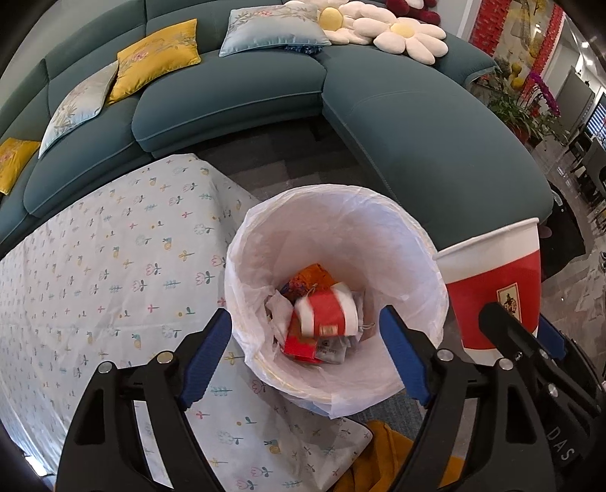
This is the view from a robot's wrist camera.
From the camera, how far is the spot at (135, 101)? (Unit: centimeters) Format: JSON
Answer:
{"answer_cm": 57}
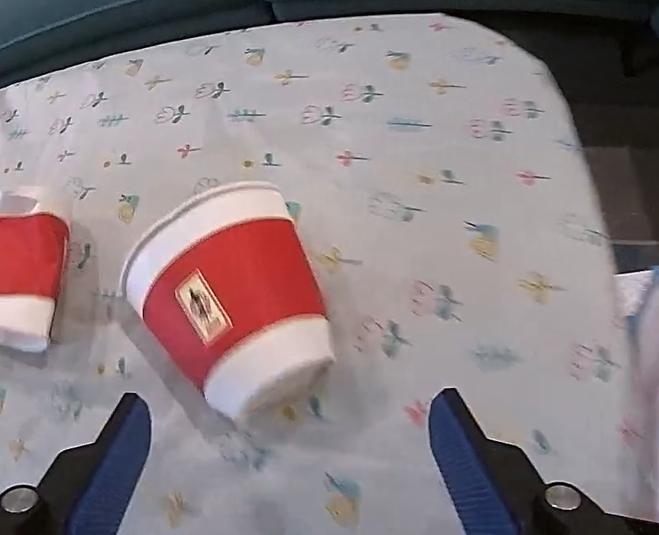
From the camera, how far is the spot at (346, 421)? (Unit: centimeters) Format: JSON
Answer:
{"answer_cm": 20}
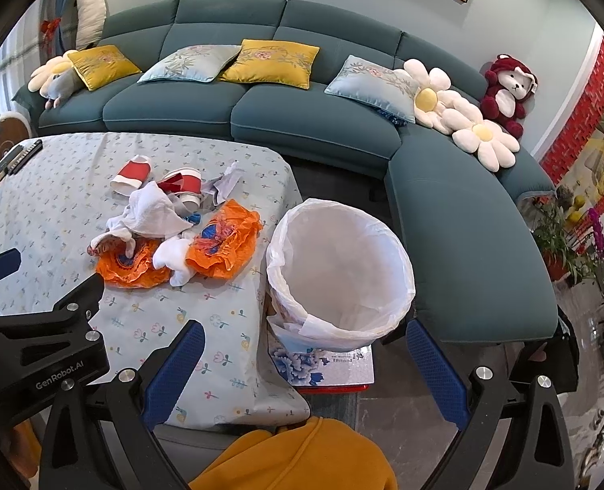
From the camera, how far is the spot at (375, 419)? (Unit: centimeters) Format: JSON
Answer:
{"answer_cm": 63}
